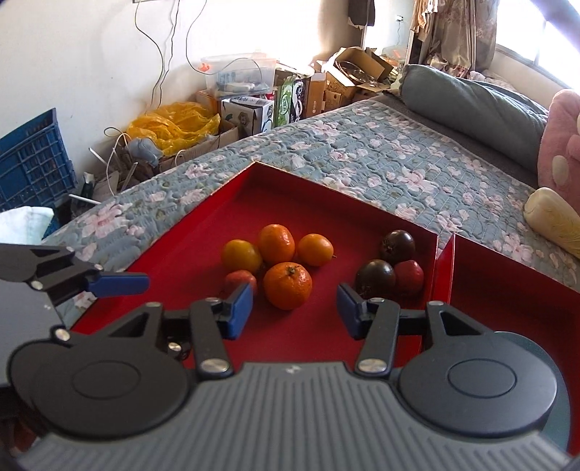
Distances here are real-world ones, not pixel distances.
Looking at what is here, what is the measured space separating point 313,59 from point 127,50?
1.311 m

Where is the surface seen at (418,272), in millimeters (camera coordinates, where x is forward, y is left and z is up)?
(234, -117, -47)

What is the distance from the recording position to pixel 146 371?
4.9cm

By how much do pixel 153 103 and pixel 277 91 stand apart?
0.646m

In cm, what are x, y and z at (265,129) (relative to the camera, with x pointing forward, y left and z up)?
(112.1, 12.6, 40.8)

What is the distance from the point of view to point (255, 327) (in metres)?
0.209

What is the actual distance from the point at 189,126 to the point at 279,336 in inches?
41.90

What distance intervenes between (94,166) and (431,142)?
127.6 cm

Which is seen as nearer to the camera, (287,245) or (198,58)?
(287,245)

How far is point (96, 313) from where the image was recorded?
177mm

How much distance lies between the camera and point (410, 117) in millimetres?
624

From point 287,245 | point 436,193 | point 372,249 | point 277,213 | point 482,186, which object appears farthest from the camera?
point 482,186

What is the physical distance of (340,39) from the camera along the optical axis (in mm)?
1759

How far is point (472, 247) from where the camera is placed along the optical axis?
0.217 m

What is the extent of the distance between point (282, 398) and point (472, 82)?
2.851 feet

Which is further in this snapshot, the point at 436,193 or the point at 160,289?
the point at 436,193

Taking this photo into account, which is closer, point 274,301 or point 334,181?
point 274,301

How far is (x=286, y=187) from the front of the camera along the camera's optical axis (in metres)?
0.330

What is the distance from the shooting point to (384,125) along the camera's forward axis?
55.0 cm

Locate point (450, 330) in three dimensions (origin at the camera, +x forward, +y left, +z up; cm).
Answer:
(7.4, -5.2, -3.6)

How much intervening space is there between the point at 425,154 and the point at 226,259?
0.433m

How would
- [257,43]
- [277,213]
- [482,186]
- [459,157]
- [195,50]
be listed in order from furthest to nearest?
[257,43] > [195,50] > [459,157] > [482,186] > [277,213]

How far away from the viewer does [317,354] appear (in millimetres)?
196
